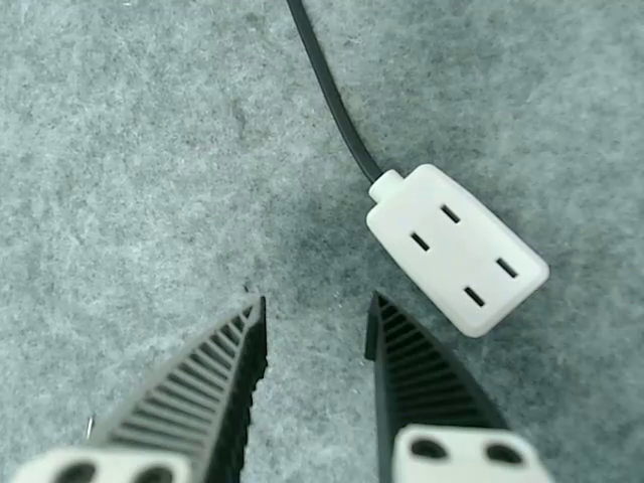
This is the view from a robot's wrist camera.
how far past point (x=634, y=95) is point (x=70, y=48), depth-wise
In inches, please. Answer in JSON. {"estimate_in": 1.9}
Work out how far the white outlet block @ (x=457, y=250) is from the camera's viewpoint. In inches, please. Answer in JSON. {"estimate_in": 5.1}
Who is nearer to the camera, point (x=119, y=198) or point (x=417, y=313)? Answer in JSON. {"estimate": "point (x=417, y=313)"}
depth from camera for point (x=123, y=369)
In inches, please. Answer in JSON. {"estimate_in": 6.9}
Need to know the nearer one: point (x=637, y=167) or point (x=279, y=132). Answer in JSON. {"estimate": "point (x=637, y=167)"}
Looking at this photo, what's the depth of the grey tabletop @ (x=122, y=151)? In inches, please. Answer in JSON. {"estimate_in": 7.2}
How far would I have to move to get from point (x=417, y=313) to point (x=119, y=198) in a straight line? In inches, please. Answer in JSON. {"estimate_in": 4.8}
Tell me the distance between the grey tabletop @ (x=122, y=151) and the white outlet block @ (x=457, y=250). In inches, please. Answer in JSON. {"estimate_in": 5.3}
